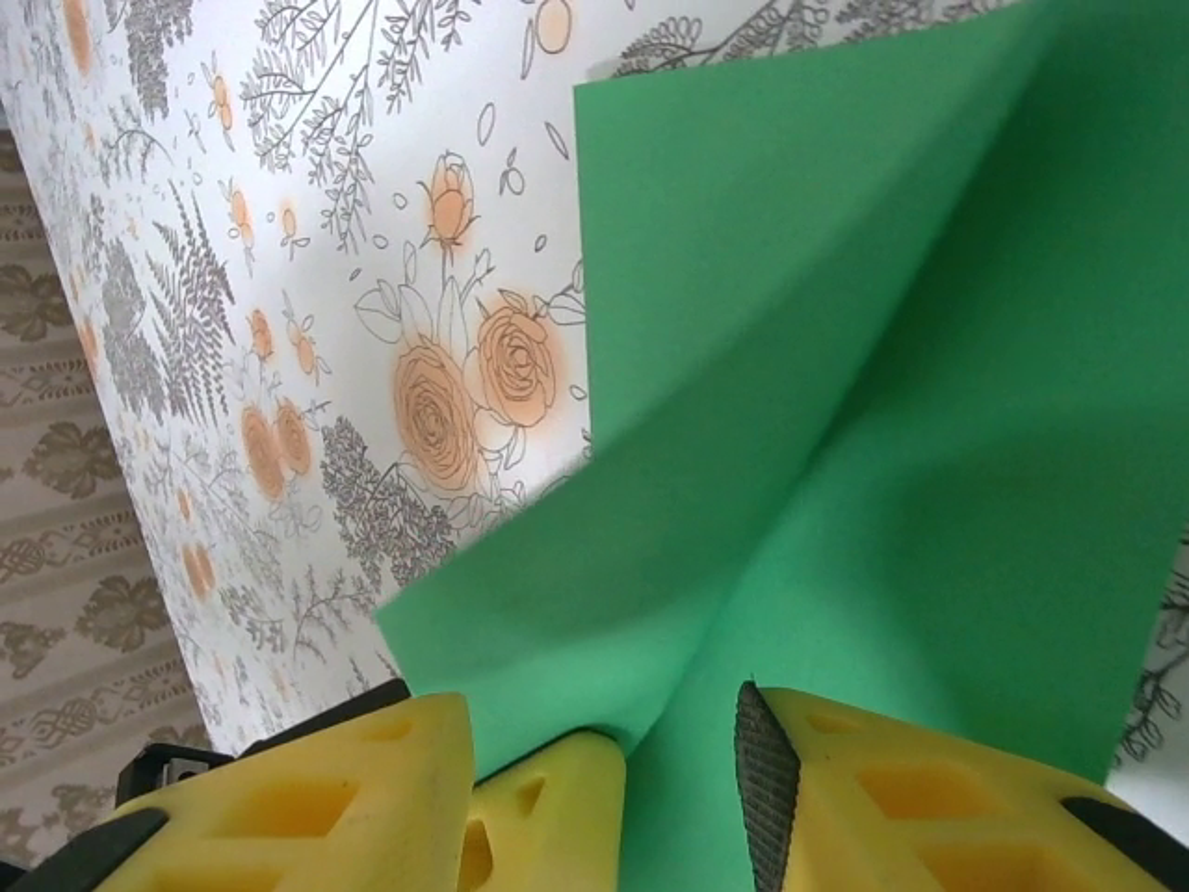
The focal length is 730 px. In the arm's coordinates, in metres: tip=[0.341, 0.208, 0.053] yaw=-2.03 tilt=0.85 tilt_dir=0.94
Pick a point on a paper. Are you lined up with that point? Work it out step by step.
Paper: at (952, 571)
Spot straight below the gripper: (778, 616)
Error right in the picture ≈ 0.024 m
Error up in the picture ≈ 0.016 m
Picture right, in the arm's axes = (cos(yaw), sin(yaw)) = (cos(-2.03), sin(-2.03)) = (-0.443, -0.896)
Picture up, in the arm's axes = (-sin(yaw), cos(yaw)) = (0.896, -0.443)
Move = error right · picture right + error up · picture up = 0.024 · (-0.443, -0.896) + 0.016 · (0.896, -0.443) = (0.004, -0.029) m
Target = tip + move = (0.341, 0.208) + (0.004, -0.029) = (0.345, 0.179) m
Length of the move = √(0.004² + (-0.029)²) = 0.029 m
Lined up (within 0.02 m)? 0.029 ≥ 0.02, so no
